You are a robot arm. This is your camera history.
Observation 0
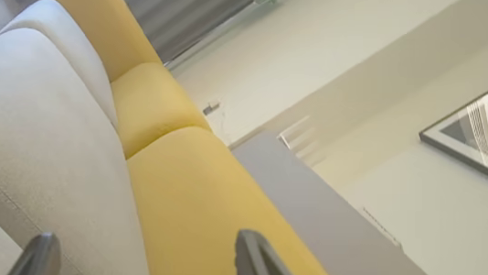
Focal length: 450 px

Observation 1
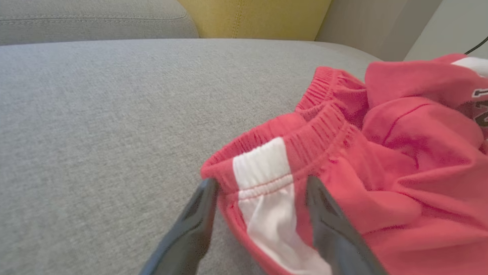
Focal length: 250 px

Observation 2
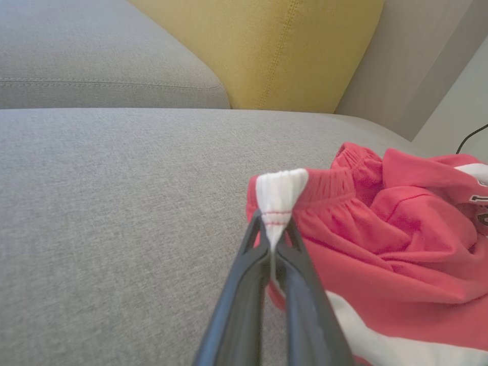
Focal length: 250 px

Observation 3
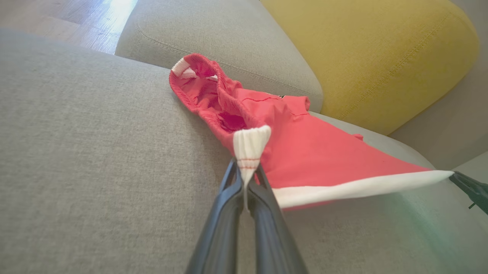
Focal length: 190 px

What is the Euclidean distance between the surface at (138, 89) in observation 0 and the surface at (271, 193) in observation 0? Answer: About 3.4 feet, straight-line.
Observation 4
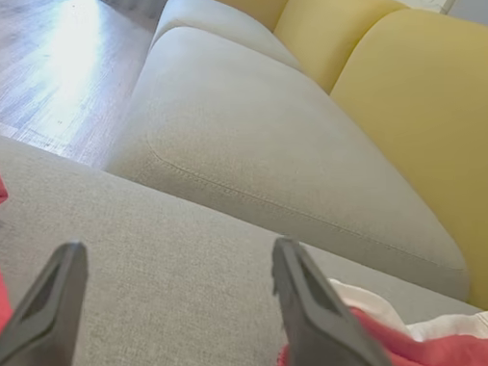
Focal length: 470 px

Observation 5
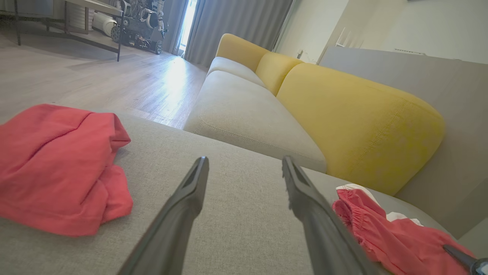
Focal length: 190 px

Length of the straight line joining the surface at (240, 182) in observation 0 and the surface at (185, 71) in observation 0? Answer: Roughly 7.3 feet in a straight line.
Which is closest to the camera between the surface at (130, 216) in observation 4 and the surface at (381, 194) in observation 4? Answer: The surface at (130, 216) in observation 4.
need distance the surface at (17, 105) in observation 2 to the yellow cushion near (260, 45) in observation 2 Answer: About 1.3 feet apart.
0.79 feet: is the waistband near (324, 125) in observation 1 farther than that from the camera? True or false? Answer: false
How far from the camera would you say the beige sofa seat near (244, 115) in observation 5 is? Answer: 2.3 feet or so.
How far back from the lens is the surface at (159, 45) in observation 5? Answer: It's 9.2 feet away.
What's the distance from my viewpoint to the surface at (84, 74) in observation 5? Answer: Around 4.3 feet.
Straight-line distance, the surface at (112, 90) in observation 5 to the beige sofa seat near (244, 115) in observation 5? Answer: About 3.6 feet.
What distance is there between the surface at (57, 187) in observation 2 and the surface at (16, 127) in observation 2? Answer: Looks like 0.3 feet.
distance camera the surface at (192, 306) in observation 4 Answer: 1.0 feet.
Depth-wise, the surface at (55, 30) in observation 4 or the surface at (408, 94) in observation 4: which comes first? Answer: It's the surface at (408, 94) in observation 4.
